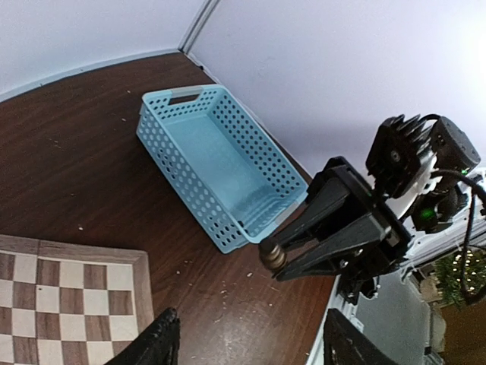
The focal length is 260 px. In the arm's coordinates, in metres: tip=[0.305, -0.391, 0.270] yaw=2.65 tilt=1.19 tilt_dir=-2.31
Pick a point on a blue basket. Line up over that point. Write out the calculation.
Blue basket: pixel (223, 165)
Spot straight below the gripper: (142, 344)
Gap right in the image ≈ 0.084 m
Gap up in the image ≈ 0.345 m
Image right, in the arm's axes = (cos(yaw), sin(yaw)) = (cos(2.65), sin(2.65)) = (-0.882, 0.472)
Image up, in the arm's axes = (-sin(yaw), cos(yaw)) = (-0.472, -0.882)
Move = gap right * image right + gap up * image up = 0.084 * (-0.882, 0.472) + 0.345 * (-0.472, -0.882) = (-0.237, -0.265) m
New position = tip + move = (0.305, -0.391) + (-0.237, -0.265) = (0.068, -0.656) m
Length of the move = sqrt((-0.237)^2 + (-0.265)^2) = 0.356 m
Already lined up (within 0.02 m)? 0.356 >= 0.02, so no
